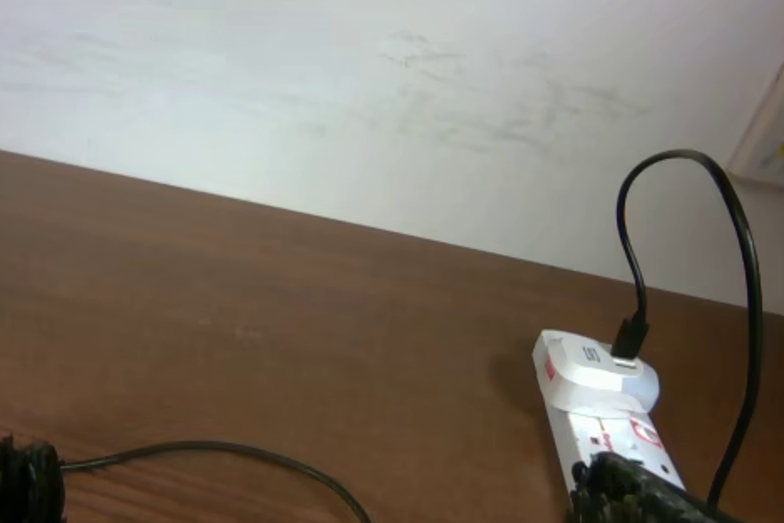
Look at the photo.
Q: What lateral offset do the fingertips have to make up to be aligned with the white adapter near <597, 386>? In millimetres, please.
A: right 170
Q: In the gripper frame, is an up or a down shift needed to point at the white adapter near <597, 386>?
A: down
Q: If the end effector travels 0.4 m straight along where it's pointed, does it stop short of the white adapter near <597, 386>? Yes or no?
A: no
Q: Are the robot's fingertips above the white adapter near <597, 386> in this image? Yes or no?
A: no
